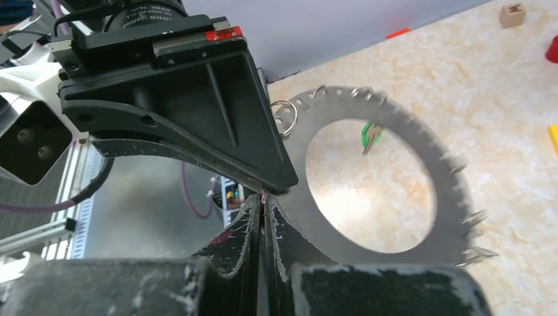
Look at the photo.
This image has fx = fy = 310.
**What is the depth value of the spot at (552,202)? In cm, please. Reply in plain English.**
In this image, the depth of the spot at (552,202) is roughly 43.4 cm.

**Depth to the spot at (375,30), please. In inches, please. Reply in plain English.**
From the lens, the spot at (375,30) is about 28.5 in away.

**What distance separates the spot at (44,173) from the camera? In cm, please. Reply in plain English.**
In camera coordinates, the spot at (44,173) has a depth of 18.1 cm.

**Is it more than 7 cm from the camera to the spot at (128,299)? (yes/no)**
no

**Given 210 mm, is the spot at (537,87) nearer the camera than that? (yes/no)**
no

